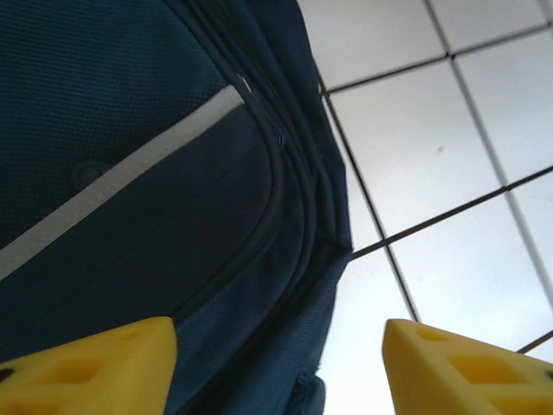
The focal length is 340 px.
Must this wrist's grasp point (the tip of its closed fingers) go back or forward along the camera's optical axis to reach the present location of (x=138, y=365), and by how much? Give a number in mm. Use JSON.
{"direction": "back", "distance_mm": 21}

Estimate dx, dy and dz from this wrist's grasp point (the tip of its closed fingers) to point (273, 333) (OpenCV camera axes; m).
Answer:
(-0.002, 0.018, 0.051)

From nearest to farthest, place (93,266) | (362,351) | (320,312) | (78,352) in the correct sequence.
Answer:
(78,352), (93,266), (320,312), (362,351)

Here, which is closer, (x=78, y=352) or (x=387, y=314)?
(x=78, y=352)

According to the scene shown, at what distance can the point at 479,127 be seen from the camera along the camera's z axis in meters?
0.235

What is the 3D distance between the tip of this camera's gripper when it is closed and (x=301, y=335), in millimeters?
56

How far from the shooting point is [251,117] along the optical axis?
147 mm

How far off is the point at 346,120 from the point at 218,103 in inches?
3.95

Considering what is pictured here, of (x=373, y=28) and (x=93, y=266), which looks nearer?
(x=93, y=266)

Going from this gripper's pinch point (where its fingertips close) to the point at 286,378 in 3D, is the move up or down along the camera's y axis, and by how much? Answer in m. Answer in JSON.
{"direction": "down", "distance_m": 0.036}

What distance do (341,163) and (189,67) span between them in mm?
82

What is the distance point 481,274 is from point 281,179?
161 millimetres

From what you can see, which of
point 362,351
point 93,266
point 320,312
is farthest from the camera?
point 362,351

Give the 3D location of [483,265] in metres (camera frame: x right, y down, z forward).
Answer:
(0.137, 0.037, 0.222)

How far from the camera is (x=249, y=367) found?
140 mm

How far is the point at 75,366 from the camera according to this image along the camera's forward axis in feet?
0.237

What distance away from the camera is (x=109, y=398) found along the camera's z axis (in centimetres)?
6.1

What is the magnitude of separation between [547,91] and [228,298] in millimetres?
276

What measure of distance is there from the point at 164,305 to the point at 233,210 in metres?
0.046

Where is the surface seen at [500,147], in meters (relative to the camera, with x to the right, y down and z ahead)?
(0.158, -0.043, 0.236)

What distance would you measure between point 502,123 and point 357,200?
0.127 metres

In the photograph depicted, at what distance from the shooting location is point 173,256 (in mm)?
134

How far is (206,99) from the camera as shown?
14.1 centimetres

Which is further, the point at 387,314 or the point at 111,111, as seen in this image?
the point at 387,314

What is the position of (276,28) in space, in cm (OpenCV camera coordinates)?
(0.1, -8.6, 16.2)

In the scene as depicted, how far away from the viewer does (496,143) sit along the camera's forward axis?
236mm

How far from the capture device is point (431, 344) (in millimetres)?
75
